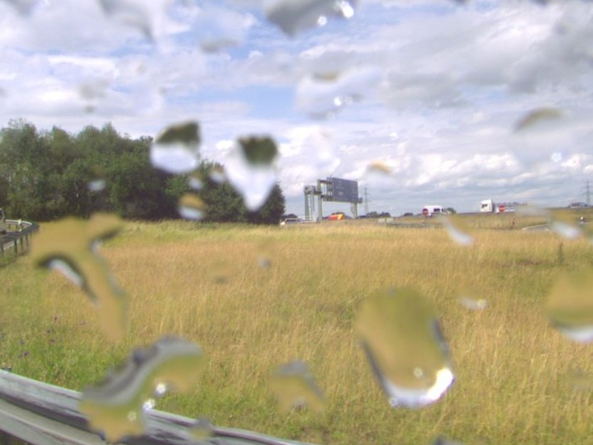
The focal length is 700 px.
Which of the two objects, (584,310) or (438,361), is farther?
(584,310)

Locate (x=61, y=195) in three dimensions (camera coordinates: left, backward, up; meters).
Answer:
(25.41, -74.00, 2.87)

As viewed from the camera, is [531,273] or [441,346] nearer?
[441,346]

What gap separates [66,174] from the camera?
74193 millimetres

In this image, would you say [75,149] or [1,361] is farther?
[75,149]

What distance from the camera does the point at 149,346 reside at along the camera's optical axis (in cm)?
925

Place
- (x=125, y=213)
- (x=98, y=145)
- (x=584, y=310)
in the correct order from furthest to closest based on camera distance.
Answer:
(x=98, y=145) → (x=125, y=213) → (x=584, y=310)

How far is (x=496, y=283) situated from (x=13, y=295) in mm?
12838

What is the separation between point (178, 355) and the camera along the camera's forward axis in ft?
28.3

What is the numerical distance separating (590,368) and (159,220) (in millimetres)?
61105

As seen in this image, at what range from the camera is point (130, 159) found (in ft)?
241

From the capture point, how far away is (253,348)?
31.7 ft

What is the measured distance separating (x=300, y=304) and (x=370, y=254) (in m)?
11.3

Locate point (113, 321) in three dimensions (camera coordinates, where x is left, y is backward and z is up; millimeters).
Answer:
(2927, -10950, -1518)

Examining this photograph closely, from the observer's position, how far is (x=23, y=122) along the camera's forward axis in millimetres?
78615

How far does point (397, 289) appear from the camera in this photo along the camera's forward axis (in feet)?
58.6

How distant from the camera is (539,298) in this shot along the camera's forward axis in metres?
18.3

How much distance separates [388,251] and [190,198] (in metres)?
55.3

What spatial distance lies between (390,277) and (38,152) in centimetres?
6447

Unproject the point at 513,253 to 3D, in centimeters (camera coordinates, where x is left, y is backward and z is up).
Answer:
(-806, -2640, -112)

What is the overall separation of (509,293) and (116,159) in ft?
203

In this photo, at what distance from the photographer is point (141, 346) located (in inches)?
363

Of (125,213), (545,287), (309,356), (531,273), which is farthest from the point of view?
(125,213)
